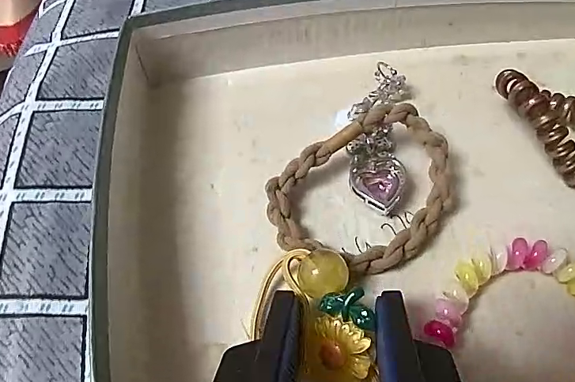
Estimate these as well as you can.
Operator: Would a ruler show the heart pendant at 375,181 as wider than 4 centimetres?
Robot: no
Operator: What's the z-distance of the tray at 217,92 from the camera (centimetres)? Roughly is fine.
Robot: 18 centimetres
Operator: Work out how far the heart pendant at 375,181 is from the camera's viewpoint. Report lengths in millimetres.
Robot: 153 millimetres
